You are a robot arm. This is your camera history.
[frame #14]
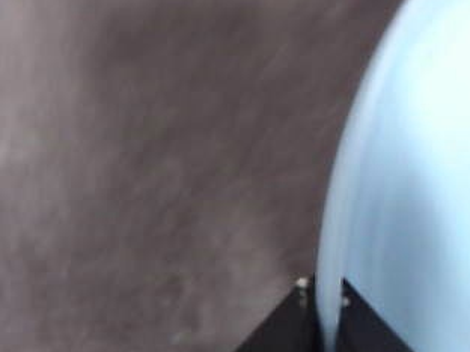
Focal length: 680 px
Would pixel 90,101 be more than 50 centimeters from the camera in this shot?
No
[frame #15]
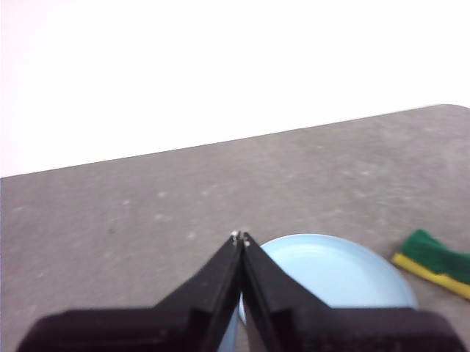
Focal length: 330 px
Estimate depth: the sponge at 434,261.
42.2 centimeters
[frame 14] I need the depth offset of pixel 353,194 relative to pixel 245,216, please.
-6.2 centimeters
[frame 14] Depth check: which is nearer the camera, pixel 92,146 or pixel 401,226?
Pixel 401,226
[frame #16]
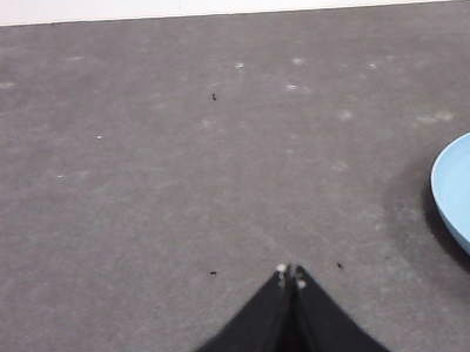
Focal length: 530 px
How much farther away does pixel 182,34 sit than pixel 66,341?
39.8 centimeters
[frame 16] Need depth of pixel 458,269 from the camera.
29.1 centimeters
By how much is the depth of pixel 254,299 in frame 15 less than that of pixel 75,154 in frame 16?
33.9 centimeters
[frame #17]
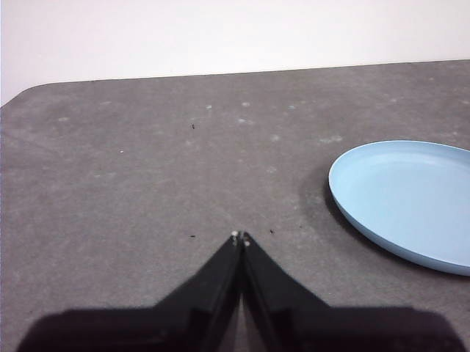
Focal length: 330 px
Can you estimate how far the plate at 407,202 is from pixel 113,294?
28.2 centimeters
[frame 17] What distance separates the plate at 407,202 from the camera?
33.5 centimeters
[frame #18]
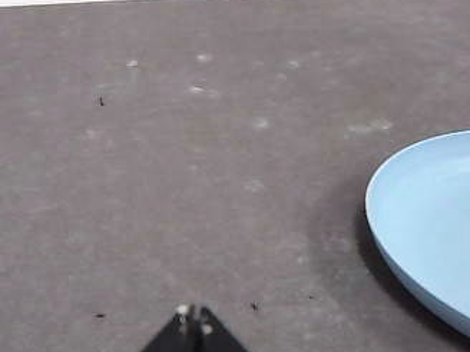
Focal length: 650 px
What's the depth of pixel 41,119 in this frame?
47.1 centimeters
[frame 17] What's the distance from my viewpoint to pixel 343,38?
72.8 centimeters
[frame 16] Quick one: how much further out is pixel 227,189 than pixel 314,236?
4.9 centimeters
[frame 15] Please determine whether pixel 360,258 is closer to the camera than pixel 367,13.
Yes
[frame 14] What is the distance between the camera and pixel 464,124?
15.6 centimeters
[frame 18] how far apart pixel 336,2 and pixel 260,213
42.0 centimeters
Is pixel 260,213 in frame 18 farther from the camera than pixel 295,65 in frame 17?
No
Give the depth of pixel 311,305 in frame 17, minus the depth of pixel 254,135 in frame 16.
-36.1 centimeters
